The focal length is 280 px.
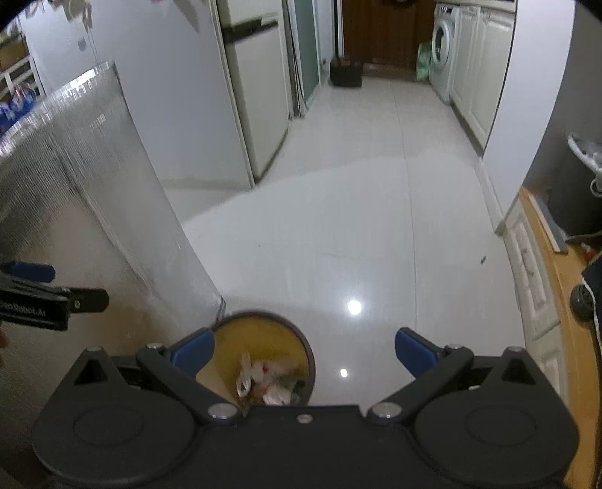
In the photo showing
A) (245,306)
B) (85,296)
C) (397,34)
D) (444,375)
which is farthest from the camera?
(397,34)

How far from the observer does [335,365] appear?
0.731 meters

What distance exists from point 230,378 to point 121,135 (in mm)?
594

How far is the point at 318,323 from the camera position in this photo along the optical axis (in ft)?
2.651

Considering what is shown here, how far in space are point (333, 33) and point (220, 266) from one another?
7.567ft

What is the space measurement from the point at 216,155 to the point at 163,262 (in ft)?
2.336

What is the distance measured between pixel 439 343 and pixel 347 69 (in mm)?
2022

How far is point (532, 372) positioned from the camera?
0.063 meters

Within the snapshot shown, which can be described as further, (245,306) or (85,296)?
(245,306)

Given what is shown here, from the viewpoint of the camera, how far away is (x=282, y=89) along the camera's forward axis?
123.6cm

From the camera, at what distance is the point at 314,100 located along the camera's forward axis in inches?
69.18

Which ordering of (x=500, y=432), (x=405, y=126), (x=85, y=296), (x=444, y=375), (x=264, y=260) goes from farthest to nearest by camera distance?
1. (x=405, y=126)
2. (x=264, y=260)
3. (x=85, y=296)
4. (x=444, y=375)
5. (x=500, y=432)

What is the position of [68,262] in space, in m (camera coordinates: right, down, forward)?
(-0.329, 0.002, 0.281)

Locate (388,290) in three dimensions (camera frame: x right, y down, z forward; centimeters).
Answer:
(25.3, 9.2, 85.5)

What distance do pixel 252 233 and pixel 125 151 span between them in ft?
2.243

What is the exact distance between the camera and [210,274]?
938 millimetres

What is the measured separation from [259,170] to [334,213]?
0.392 metres

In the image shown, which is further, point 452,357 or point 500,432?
point 452,357

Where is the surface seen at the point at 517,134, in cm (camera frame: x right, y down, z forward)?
(79.6, -48.0, 76.1)

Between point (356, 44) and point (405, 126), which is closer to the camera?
point (405, 126)

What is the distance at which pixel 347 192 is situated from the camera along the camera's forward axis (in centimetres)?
113.3

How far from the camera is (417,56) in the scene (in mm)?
2029

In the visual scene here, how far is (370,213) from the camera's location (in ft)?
3.471
